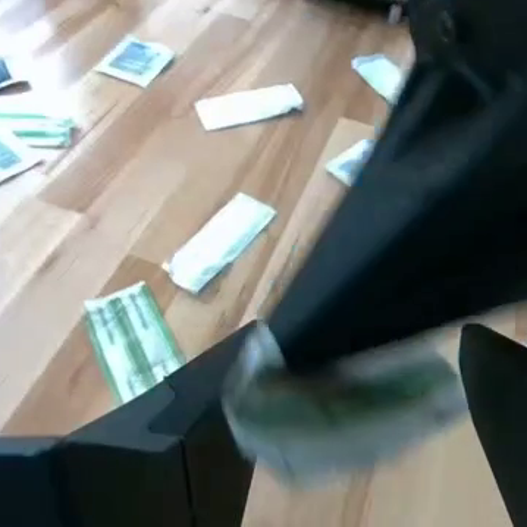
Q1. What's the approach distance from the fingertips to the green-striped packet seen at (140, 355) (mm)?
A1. 139

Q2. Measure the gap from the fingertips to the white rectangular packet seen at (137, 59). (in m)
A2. 0.429

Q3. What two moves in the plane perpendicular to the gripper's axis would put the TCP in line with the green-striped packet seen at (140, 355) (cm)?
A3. 11.9 left, 8.4 down

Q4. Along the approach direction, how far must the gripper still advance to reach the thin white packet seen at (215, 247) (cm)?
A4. 20.8

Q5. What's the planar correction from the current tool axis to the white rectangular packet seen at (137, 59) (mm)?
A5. 189 left, 87 up

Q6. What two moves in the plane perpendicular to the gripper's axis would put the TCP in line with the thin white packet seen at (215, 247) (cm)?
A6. 8.9 left, 4.1 down

